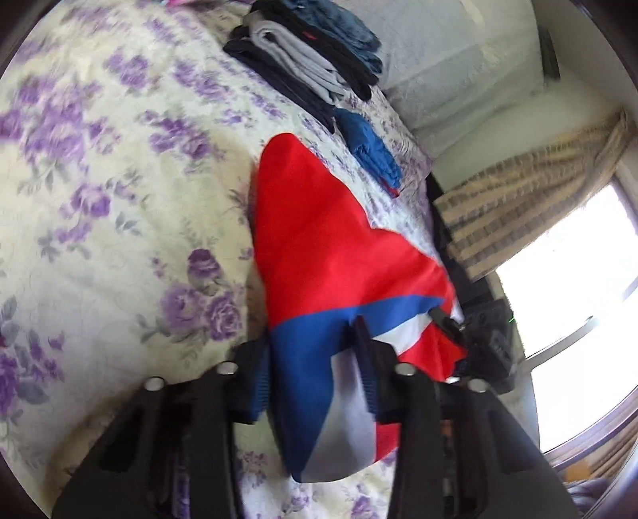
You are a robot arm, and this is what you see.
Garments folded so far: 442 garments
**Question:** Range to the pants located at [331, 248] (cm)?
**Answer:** 12.8 cm

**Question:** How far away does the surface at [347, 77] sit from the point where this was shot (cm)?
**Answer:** 34.1 cm

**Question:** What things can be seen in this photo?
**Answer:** A bed with a patterned cover, a red, blue and white cloth, a stack of folded clothes, a curtain, a window and a black gripper.

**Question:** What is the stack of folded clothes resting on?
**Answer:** The stack of folded clothes is on the bed.

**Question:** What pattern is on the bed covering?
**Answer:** Purple flowers on white

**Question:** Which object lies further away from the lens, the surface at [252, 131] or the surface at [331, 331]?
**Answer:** The surface at [252, 131]

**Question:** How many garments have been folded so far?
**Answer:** 442 garments

